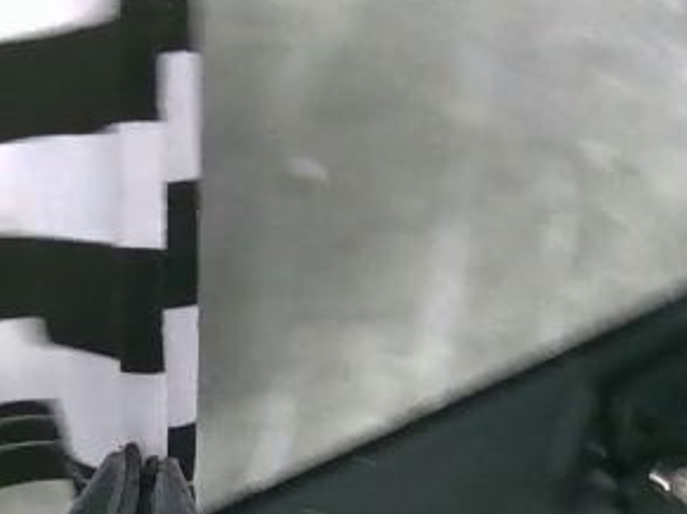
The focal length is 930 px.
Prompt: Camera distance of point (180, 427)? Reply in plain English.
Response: It's 21.3 centimetres away.

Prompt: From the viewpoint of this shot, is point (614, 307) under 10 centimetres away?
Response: No

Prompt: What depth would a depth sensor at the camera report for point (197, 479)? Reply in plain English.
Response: About 22.7 centimetres from the camera.

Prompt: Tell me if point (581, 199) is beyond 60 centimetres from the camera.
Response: No

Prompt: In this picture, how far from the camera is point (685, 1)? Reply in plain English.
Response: The depth is 27.8 centimetres.

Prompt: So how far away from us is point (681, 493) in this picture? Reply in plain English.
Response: Roughly 29.4 centimetres.

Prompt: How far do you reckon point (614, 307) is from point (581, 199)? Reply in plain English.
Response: roughly 3.6 centimetres

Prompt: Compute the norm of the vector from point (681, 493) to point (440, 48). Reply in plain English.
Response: Straight line: 15.5 centimetres.

